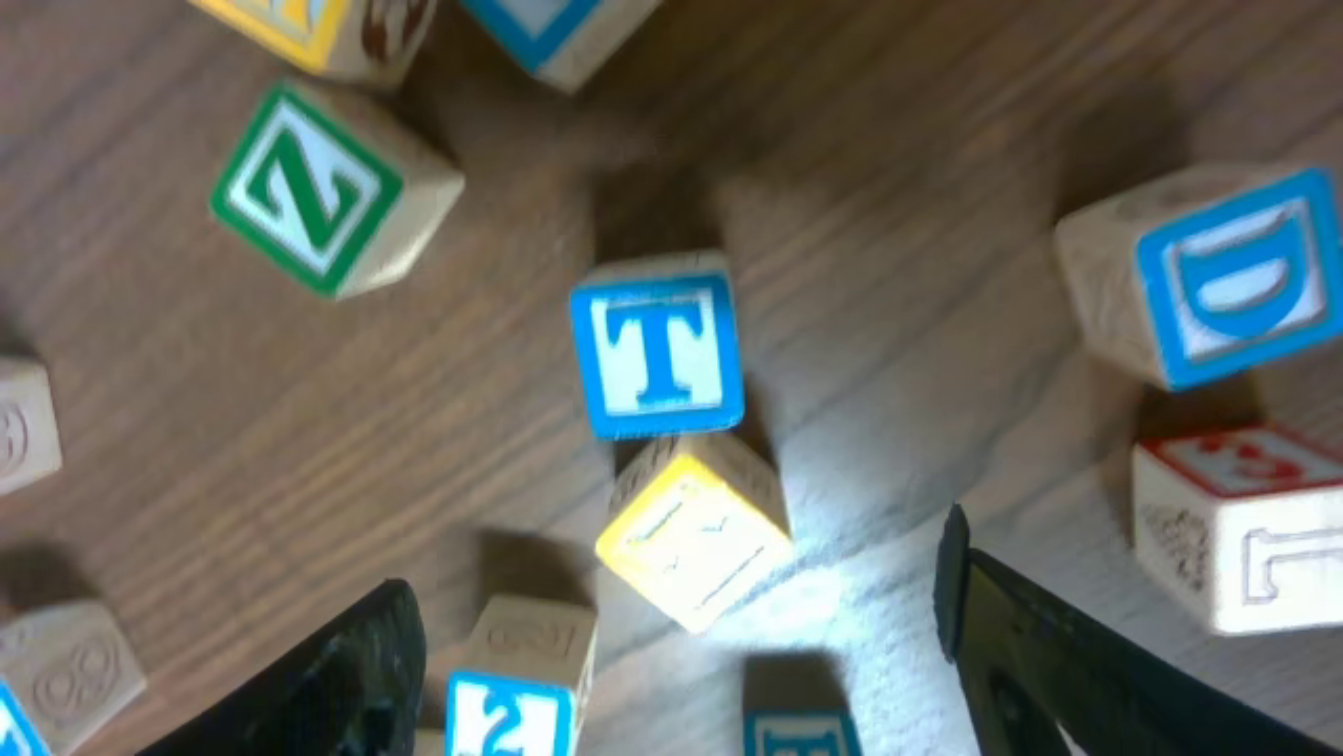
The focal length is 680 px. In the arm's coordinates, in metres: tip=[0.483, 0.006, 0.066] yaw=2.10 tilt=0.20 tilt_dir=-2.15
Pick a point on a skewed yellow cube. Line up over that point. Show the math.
Skewed yellow cube: pixel (693, 532)
Going straight down, the gripper lands at: (684, 496)
Offset right in the image ≈ 0.002 m
Offset up in the image ≈ -0.008 m
Image right, in the arm's axes = (cos(yaw), sin(yaw)) = (cos(2.10), sin(2.10)) = (-0.505, 0.863)
Image up, in the arm's axes = (-sin(yaw), cos(yaw)) = (-0.863, -0.505)
Move = offset right × image right + offset up × image up = 0.002 × (-0.505, 0.863) + (-0.008) × (-0.863, -0.505) = (0.006, 0.006) m
New position = tip + move = (0.483, 0.006) + (0.006, 0.006) = (0.489, 0.012) m
Distance to move = √(0.006² + 0.006²) = 0.008 m
Lined up to begin with (within 0.02 m)? 0.008 < 0.02, so yes
